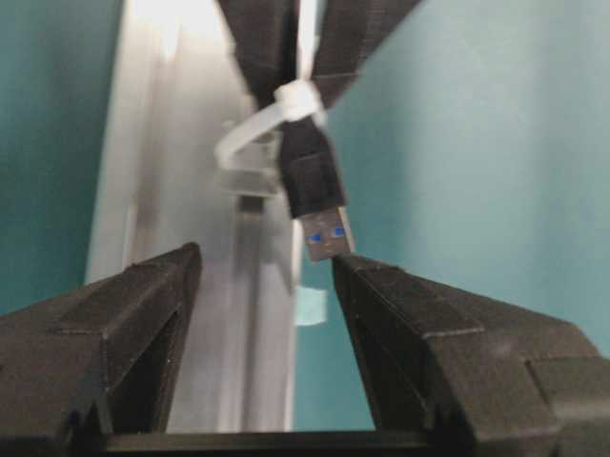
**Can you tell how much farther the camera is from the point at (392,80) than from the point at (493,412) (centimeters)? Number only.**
15.3

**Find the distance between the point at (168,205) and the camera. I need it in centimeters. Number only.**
17.7

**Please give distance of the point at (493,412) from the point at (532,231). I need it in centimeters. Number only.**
15.3

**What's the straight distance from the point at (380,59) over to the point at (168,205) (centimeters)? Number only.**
10.1

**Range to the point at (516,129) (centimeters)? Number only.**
22.1

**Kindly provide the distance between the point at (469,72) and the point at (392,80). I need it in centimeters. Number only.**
3.0

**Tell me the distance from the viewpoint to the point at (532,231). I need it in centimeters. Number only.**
21.0

